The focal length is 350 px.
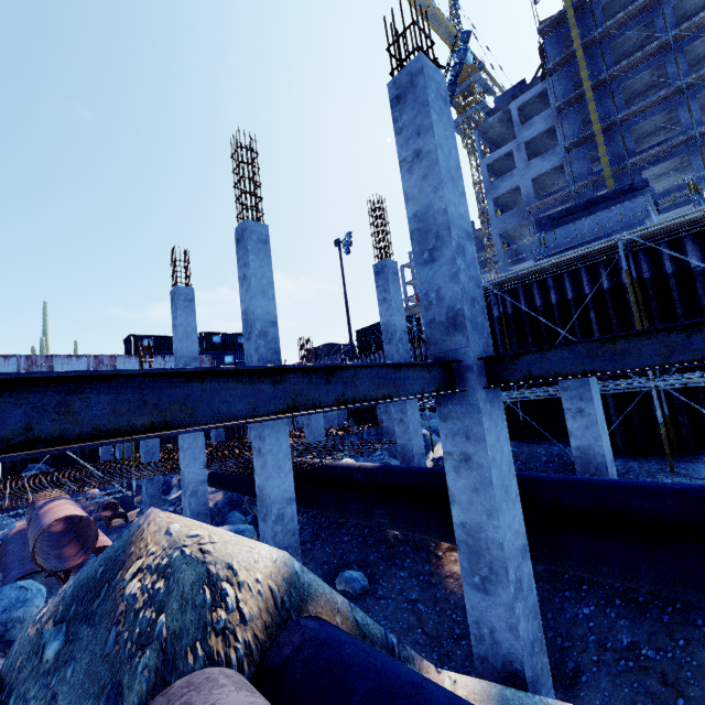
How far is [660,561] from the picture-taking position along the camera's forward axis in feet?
14.8

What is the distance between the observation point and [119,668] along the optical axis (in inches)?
113

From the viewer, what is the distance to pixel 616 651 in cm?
499

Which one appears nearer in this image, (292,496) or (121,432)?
(121,432)

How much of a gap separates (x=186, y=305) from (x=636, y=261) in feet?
46.7

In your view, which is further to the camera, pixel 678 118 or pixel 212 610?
pixel 678 118

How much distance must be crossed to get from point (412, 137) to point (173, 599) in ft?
19.1

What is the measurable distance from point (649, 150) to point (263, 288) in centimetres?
3449

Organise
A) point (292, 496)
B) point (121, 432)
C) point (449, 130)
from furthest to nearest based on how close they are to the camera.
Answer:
point (292, 496) > point (449, 130) > point (121, 432)

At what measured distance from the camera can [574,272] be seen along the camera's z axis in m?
11.8

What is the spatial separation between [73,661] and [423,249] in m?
5.61

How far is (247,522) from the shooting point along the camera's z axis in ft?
42.7

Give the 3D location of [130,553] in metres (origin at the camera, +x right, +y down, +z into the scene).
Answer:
(-2.25, 2.04, 3.58)

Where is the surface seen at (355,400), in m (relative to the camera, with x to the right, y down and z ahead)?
(0.02, 0.43, 3.14)

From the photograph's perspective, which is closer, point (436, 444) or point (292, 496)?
point (292, 496)

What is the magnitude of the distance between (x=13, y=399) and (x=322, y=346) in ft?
175

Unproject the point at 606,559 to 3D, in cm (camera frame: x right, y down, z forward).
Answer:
(353, 287, 489)

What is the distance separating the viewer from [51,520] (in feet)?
28.5

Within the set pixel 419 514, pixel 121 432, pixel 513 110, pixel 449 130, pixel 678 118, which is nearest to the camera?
pixel 121 432

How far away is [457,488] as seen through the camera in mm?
4312

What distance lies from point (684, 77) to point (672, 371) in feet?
106

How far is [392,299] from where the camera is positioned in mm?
11586

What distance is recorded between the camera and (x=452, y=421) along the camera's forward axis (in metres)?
4.37
